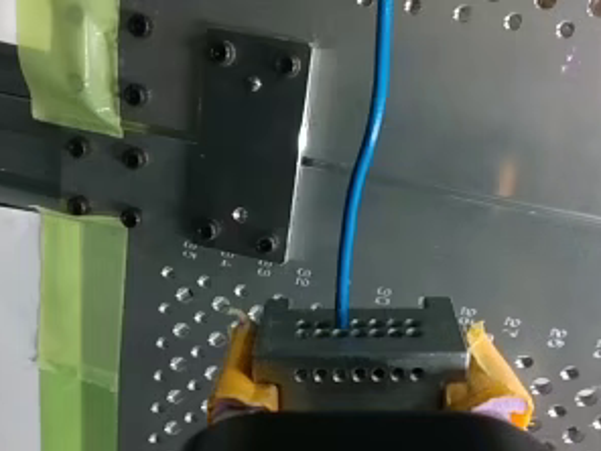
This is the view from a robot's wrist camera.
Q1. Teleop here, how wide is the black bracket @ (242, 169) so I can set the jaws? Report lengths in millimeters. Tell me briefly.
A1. The black bracket @ (242, 169) measures 47 millimetres across.

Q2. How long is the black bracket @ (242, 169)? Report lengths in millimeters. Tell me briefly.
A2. The maximum extent of the black bracket @ (242, 169) is roughly 98 millimetres.

